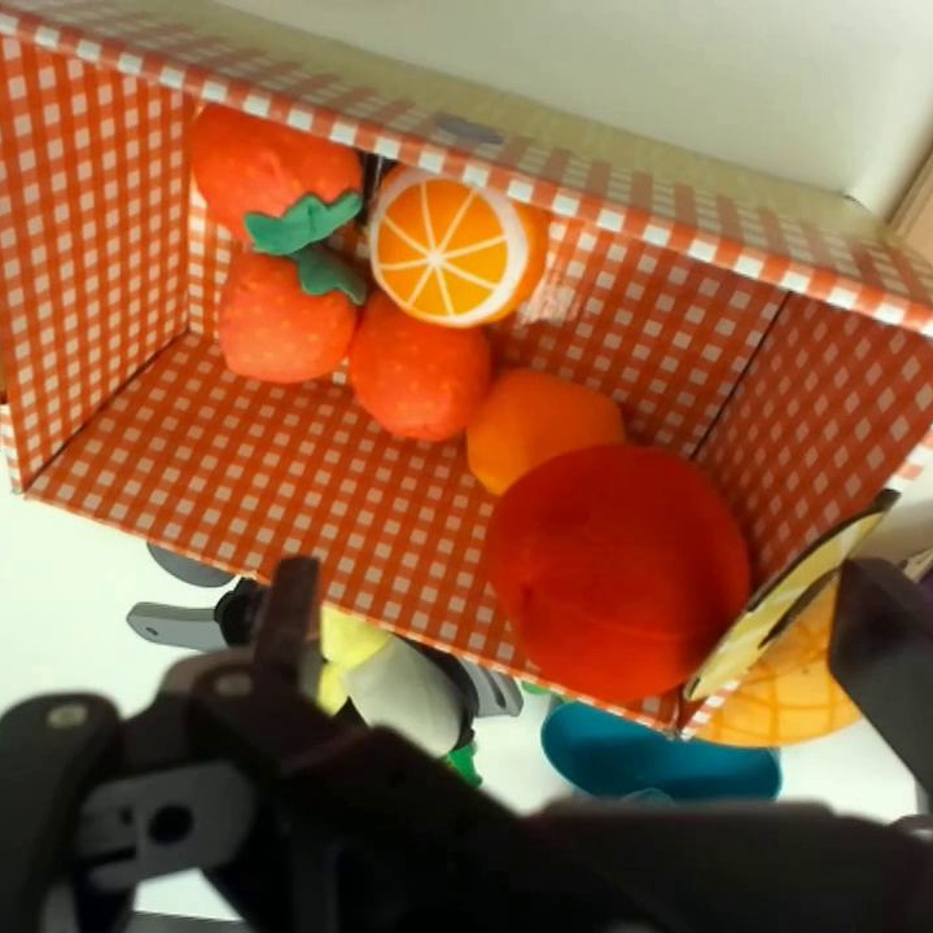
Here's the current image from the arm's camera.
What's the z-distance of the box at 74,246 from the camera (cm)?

31cm

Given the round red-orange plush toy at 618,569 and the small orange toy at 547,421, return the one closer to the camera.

the round red-orange plush toy

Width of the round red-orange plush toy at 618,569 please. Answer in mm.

74mm

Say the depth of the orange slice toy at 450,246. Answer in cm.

29cm

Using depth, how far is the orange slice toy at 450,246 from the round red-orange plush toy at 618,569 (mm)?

110mm

